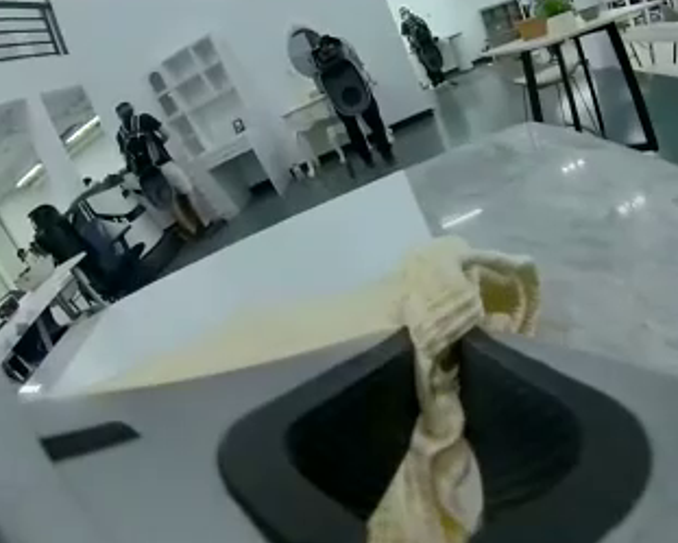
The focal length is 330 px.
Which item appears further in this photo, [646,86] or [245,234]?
[245,234]

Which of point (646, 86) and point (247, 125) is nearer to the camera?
point (646, 86)

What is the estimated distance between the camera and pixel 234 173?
13.262ft

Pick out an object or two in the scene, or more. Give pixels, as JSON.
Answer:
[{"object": "cloth", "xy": [439, 319]}]

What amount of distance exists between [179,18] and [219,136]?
56.87 inches

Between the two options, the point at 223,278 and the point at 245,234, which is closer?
the point at 223,278

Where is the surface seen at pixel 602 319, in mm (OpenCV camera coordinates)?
(165, 43, 176)

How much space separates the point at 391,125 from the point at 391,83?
1.648 ft

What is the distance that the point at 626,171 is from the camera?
240mm

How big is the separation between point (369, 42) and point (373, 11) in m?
0.35

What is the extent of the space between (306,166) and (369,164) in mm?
1082

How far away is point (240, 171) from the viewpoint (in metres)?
4.14

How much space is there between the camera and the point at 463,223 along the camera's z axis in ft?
1.11

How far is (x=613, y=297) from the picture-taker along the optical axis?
0.588 ft

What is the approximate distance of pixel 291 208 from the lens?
124.58 inches

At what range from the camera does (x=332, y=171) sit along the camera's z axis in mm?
3472

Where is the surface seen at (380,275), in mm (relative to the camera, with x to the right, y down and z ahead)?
(42, 5, 351)

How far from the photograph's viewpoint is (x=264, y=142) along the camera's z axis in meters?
3.64
